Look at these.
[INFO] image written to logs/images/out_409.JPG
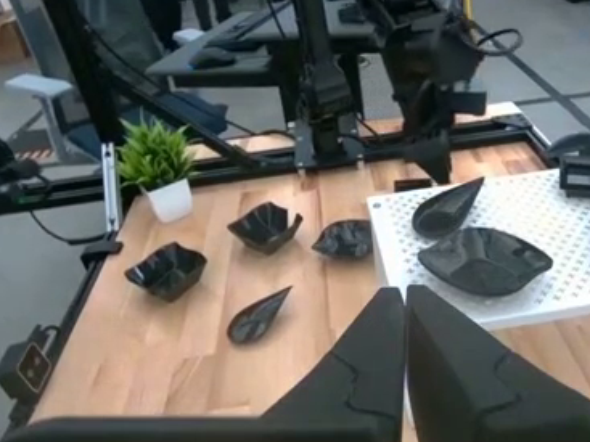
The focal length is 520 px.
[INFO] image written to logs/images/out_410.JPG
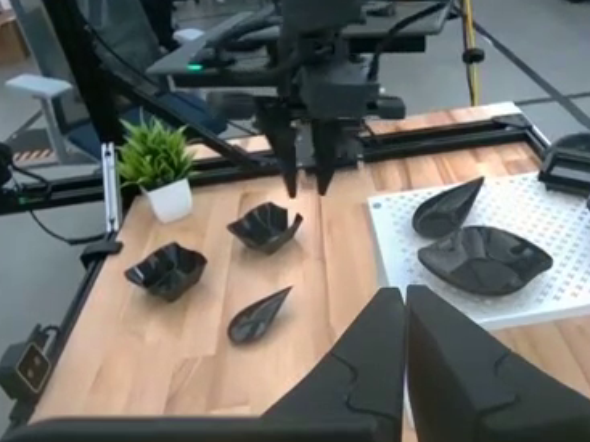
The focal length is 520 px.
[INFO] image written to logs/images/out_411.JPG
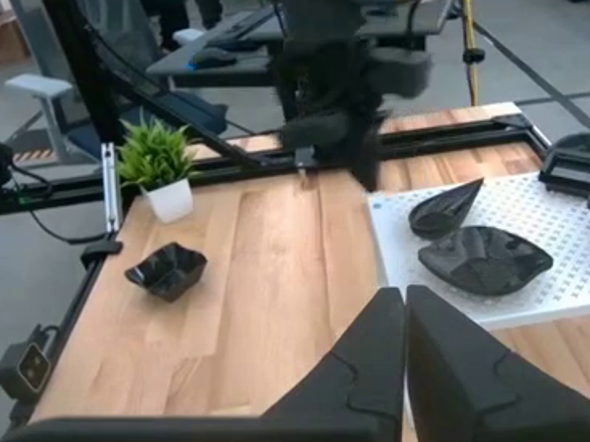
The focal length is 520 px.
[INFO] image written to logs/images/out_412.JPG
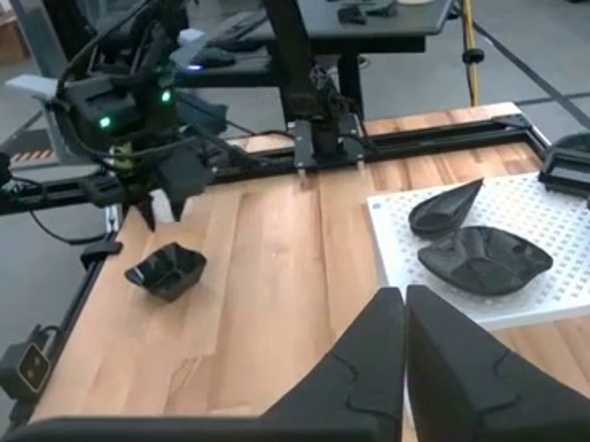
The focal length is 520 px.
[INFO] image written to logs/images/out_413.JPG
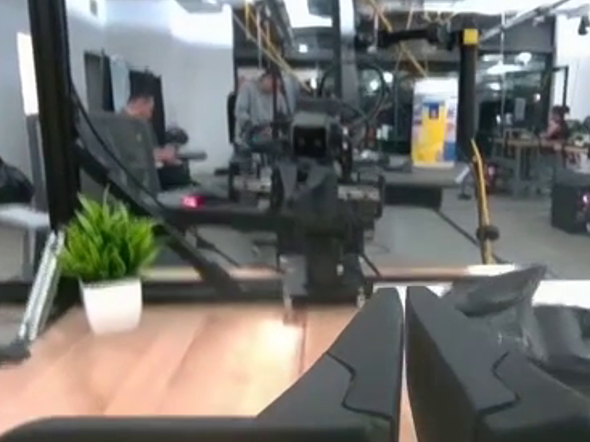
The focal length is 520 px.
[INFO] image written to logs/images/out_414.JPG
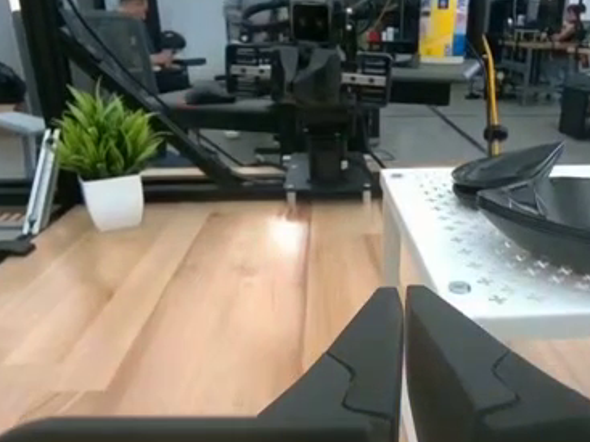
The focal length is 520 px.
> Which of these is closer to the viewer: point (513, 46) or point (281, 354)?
point (281, 354)
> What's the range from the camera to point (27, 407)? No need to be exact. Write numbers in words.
thirty-seven centimetres
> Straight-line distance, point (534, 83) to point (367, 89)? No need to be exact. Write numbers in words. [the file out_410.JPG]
three hundred seventeen centimetres
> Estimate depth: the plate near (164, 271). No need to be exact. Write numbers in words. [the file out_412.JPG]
seventy-one centimetres
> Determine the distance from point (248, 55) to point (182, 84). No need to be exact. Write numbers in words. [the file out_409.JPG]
eighteen centimetres
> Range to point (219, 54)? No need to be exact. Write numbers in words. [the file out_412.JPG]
one hundred thirty-five centimetres
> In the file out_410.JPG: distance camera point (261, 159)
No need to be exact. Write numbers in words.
ninety-six centimetres
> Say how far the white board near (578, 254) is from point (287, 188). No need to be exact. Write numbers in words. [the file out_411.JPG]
fifty-three centimetres
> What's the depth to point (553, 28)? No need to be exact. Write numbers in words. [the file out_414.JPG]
five hundred twenty-six centimetres
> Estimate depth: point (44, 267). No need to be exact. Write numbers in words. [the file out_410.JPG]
two hundred thirty-one centimetres
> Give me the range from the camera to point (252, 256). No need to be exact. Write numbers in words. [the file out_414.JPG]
fifty-eight centimetres
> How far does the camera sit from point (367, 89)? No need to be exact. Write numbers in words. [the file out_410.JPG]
forty-two centimetres
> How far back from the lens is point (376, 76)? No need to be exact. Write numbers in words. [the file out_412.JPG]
three hundred fifty-three centimetres
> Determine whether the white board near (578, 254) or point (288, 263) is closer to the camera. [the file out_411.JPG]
the white board near (578, 254)
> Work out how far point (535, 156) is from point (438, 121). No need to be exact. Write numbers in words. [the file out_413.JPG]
five hundred six centimetres
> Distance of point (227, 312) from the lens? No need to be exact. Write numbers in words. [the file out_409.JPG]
sixty-seven centimetres
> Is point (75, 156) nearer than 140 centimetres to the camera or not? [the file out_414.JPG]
yes
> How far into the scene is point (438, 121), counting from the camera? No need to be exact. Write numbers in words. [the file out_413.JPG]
one hundred twenty centimetres
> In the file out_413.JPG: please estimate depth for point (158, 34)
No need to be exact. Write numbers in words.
five hundred sixty-four centimetres
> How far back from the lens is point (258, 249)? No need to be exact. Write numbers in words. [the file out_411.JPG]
seventy-seven centimetres
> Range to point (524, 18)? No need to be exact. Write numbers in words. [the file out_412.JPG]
four hundred twenty-seven centimetres
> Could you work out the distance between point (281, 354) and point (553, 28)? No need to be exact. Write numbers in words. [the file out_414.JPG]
six hundred centimetres
